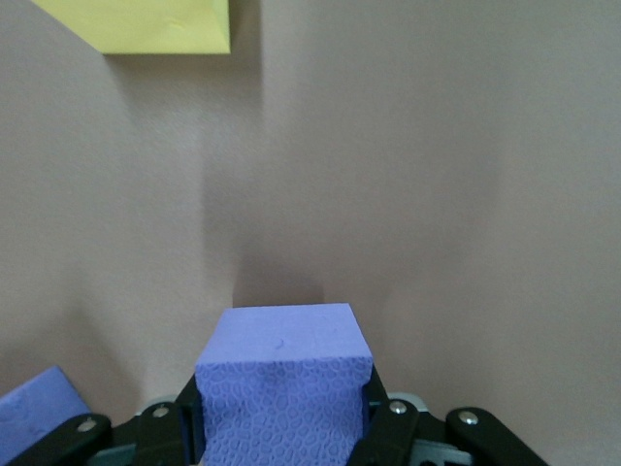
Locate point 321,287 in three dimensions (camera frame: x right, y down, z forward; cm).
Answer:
(0.4, 2.7, 19.0)

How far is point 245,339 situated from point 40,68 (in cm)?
15.6

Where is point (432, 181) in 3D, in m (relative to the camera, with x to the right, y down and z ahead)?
(0.060, -0.027, 0.188)

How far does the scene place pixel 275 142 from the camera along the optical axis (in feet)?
0.59

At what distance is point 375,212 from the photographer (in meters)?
0.19

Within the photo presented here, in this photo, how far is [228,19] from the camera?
16.7 cm

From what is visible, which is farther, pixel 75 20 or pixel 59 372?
pixel 59 372

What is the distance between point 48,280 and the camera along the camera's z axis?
0.18 metres

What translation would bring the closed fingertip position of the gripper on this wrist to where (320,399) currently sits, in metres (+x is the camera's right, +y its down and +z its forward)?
(0.013, -0.006, -0.042)

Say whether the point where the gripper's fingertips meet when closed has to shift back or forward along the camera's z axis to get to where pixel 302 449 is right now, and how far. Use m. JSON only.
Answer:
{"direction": "back", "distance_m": 0.042}

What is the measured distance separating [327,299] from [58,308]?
0.437 ft

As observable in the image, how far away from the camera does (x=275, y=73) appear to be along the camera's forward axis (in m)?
0.18

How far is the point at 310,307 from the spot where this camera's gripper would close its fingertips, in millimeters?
29

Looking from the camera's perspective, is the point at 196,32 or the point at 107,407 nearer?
the point at 196,32

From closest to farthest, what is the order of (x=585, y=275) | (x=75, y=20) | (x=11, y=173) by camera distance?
(x=75, y=20) → (x=11, y=173) → (x=585, y=275)

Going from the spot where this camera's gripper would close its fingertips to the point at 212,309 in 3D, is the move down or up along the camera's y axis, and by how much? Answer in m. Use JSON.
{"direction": "up", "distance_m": 0.022}

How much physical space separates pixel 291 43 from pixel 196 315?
0.459ft

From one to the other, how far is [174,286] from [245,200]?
2.20 inches

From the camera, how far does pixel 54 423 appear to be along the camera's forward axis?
167 mm

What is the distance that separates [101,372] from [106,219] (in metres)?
0.08

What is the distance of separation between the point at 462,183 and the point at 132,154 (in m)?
0.16

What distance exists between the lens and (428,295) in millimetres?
195

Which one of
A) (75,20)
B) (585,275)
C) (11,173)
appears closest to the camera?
(75,20)

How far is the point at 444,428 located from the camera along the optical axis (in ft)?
0.36

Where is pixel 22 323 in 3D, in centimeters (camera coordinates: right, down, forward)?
(-14.3, 4.4, 18.3)

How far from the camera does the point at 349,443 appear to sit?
0.12 m
